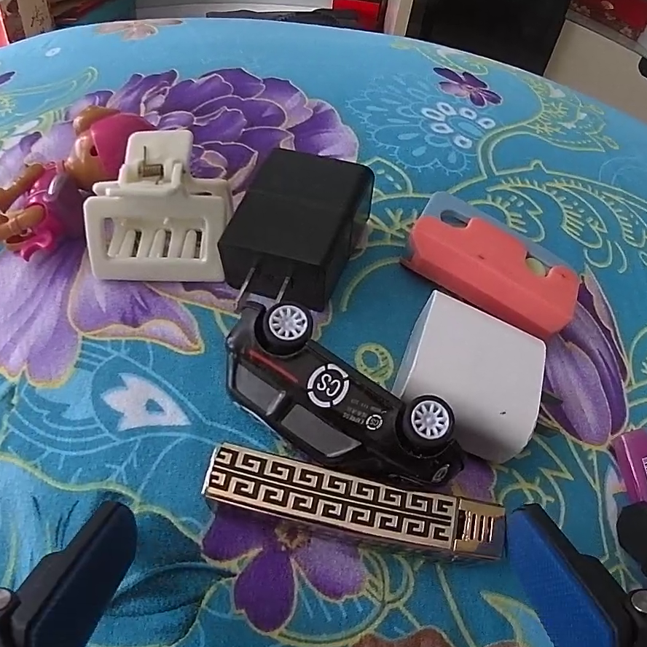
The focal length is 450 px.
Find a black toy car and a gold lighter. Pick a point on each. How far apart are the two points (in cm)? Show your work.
Black toy car: at (327, 408), depth ≈ 10.9 cm
Gold lighter: at (335, 503), depth ≈ 10.6 cm
Gap in the image plane ≈ 2.3 cm
Depth gap = 10.9 − 10.6 = 0.3 cm
Distance = √(gap in the image plane² + depth gap²) = √(2.3² + 0.3²) = 2.3 cm
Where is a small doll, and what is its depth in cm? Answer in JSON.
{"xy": [55, 191], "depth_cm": 14.0}
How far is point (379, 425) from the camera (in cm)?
10.7
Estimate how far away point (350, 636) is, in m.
0.107
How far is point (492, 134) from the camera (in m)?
0.214
